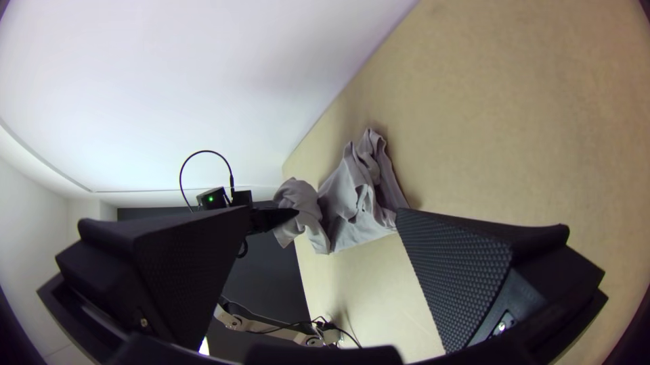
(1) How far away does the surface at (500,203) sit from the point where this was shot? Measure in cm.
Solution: 21.6 cm
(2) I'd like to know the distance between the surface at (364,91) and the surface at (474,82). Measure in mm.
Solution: 249 mm
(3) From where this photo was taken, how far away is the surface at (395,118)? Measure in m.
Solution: 0.386 m
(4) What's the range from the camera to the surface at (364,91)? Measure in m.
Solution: 0.463 m
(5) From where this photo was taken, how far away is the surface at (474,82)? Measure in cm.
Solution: 24.2 cm
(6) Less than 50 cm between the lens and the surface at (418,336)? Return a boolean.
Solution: true
